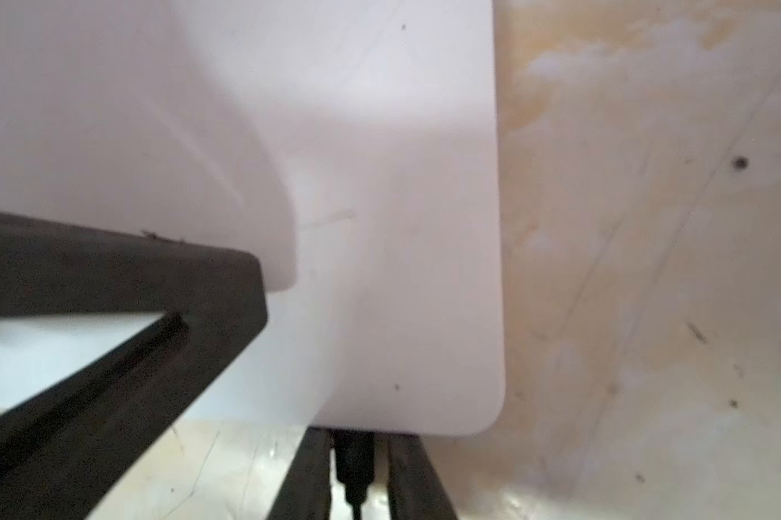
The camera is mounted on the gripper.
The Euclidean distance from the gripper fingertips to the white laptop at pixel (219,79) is 8.9 cm.
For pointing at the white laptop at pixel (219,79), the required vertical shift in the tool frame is up.
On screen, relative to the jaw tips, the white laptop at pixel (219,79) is higher.
